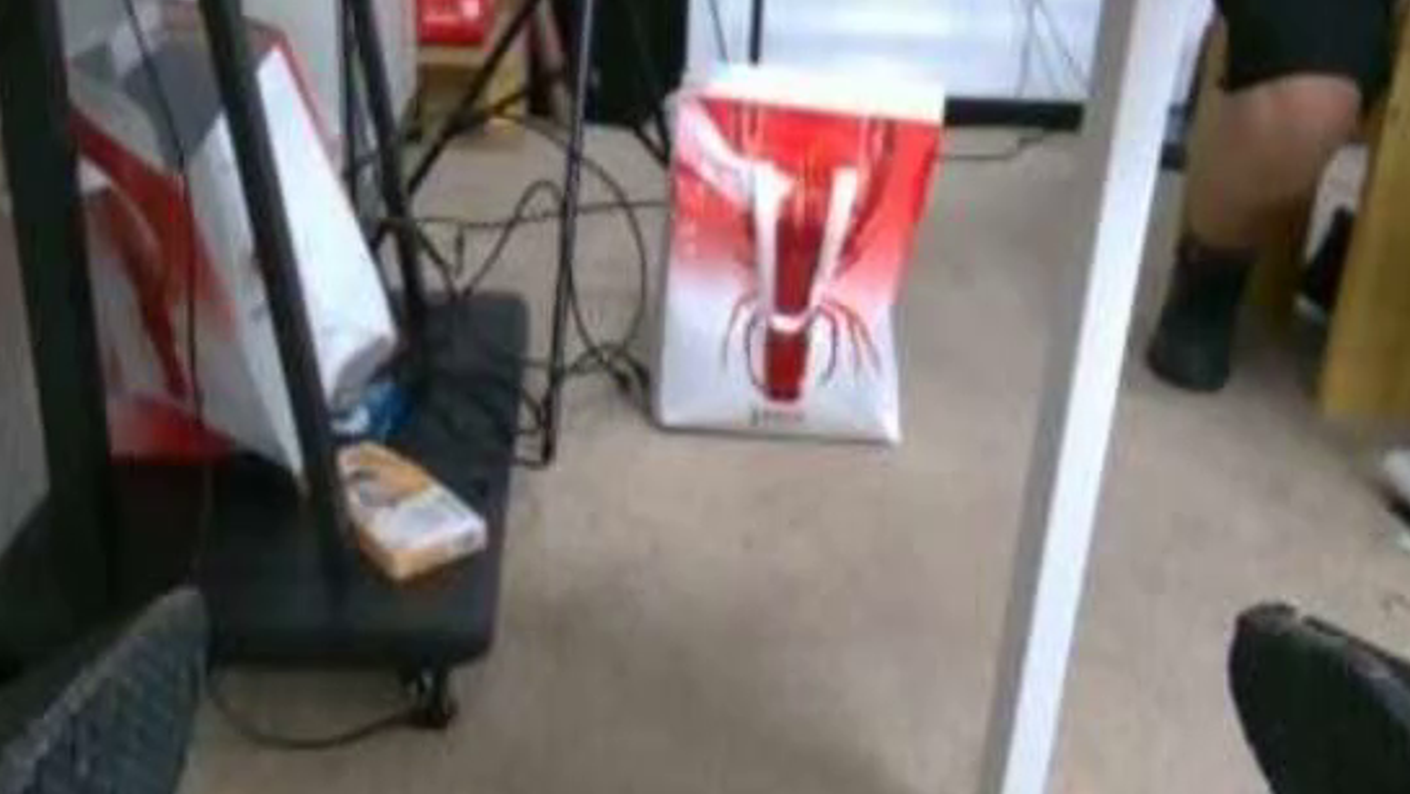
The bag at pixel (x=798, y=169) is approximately 26 centimetres in width.
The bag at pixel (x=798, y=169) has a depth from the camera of 140 centimetres.
